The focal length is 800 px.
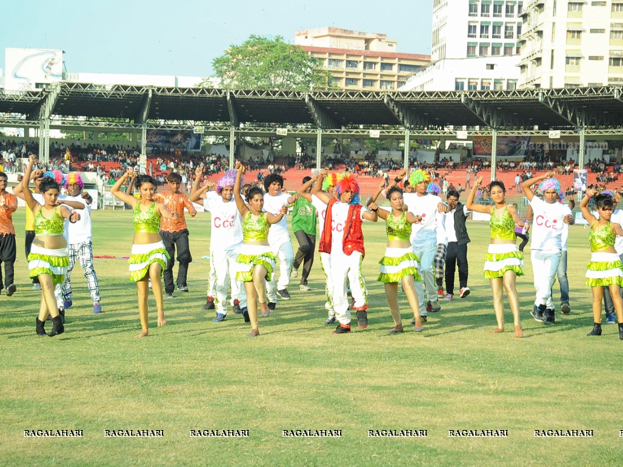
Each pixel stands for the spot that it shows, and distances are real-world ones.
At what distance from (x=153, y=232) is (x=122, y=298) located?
132 inches

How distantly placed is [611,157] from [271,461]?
2535 inches

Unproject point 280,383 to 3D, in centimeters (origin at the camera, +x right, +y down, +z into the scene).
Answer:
(-29, 139, 744)

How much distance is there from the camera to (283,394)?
7.04 meters

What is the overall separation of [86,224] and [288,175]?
51.5 metres

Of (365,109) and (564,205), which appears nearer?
(564,205)

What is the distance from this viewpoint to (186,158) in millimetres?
66188

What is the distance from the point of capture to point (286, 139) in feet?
238

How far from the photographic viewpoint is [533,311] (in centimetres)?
1177

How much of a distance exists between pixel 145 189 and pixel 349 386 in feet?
13.2

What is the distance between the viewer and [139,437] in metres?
5.80

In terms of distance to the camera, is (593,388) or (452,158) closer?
(593,388)

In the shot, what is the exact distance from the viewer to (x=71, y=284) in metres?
14.4

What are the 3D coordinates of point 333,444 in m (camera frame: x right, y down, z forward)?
(0.15, 1.50, 5.73)

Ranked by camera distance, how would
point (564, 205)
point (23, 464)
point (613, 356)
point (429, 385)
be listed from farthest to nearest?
point (564, 205) → point (613, 356) → point (429, 385) → point (23, 464)

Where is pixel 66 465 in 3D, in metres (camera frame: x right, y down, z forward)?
(-1.60, 1.51, 5.21)

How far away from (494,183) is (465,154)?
5906 centimetres

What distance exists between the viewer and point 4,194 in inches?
511

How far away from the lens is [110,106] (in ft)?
201

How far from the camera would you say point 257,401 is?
680 centimetres

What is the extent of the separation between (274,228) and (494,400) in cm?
637

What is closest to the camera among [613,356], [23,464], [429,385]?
[23,464]
